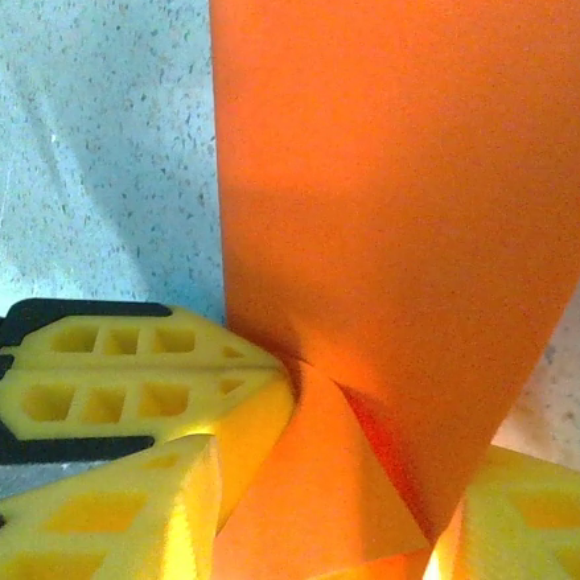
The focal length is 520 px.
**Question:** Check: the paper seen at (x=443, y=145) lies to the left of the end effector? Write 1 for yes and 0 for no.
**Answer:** 0

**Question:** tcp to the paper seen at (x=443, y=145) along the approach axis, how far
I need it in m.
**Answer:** 0.026 metres

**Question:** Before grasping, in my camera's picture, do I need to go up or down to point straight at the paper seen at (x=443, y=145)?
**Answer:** Up

